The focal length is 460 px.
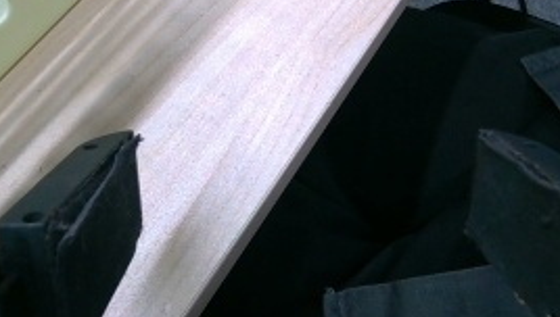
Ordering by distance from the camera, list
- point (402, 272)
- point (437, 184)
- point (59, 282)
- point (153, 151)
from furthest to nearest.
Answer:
point (437, 184) > point (402, 272) > point (153, 151) > point (59, 282)

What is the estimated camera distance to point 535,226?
0.239ft

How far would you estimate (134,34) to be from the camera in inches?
5.68

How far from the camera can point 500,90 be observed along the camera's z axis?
0.261 m

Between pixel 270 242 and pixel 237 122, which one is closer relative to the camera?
pixel 237 122

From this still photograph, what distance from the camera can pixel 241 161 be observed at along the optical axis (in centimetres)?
12.8

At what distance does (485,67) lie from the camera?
270 mm

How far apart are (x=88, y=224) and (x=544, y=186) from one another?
0.070 meters

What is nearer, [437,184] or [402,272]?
[402,272]

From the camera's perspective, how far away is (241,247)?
0.404 feet

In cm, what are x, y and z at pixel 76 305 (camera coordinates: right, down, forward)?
(-3.0, 2.2, 6.7)

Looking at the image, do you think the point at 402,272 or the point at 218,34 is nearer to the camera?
the point at 218,34

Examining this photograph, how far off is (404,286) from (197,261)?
4.47 inches

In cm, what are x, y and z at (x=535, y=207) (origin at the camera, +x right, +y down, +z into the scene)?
(4.0, 0.8, 7.3)

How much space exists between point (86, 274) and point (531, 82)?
26.1 cm

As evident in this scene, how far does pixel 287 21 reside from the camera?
0.484ft

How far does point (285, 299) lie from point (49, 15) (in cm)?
15.0

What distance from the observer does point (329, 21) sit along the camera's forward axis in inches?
5.82

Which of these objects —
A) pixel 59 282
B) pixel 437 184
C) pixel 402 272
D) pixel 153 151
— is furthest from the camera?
pixel 437 184

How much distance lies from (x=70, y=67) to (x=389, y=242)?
181mm

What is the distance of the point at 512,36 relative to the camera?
28.4 centimetres

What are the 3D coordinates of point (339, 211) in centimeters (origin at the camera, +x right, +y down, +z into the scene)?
(3.3, 2.9, 25.7)

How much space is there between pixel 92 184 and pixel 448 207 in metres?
0.205
